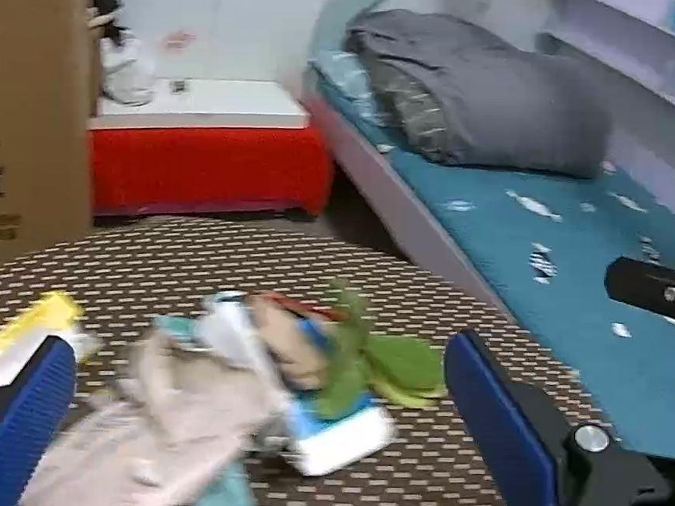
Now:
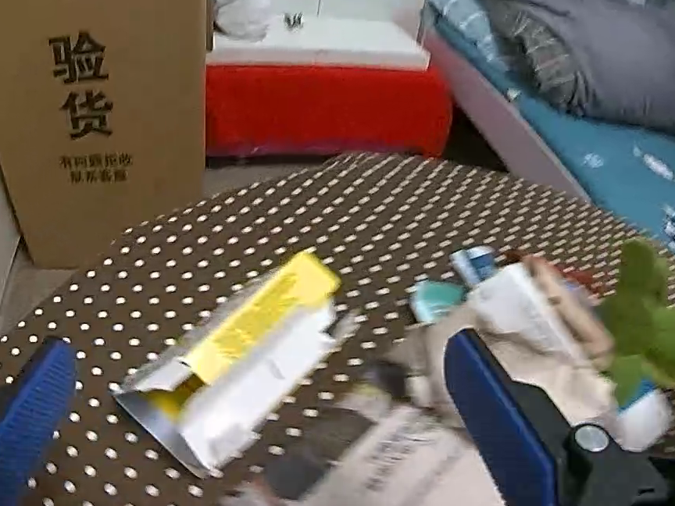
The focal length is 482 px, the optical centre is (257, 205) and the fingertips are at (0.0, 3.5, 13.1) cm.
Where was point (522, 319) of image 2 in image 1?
[223, 343]
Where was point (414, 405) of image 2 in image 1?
[130, 400]
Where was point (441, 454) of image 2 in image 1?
[127, 430]
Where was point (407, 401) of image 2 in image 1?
[126, 398]
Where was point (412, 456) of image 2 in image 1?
[111, 430]
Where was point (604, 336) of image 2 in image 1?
[314, 359]
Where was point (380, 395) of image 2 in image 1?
[112, 394]
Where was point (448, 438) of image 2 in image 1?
[139, 421]
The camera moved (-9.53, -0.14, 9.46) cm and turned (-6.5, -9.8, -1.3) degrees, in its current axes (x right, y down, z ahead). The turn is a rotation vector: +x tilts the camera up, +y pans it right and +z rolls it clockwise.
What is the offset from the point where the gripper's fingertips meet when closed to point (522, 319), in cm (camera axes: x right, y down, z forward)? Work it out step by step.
In image 1: (223, 343)
Lens distortion: too large to triangulate
Depth by eye ≈ 19.6 cm
Right of the camera ≈ 12.4 cm
Down from the camera ≈ 5.3 cm
From the fingertips = (right, down, depth) − fingertips = (12.4, 5.3, 19.6) − (0.0, 3.5, 13.1) = (12.4, 1.8, 6.5) cm
Between the fingers? no
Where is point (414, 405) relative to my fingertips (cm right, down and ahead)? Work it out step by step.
In image 1: (130, 400)
Lens distortion: too large to triangulate
Depth by eye ≈ 17.0 cm
Right of the camera ≈ 6.1 cm
Down from the camera ≈ 7.8 cm
From the fingertips = (right, down, depth) − fingertips = (6.1, 7.8, 17.0) − (0.0, 3.5, 13.1) = (6.1, 4.3, 3.9) cm
Between the fingers? no
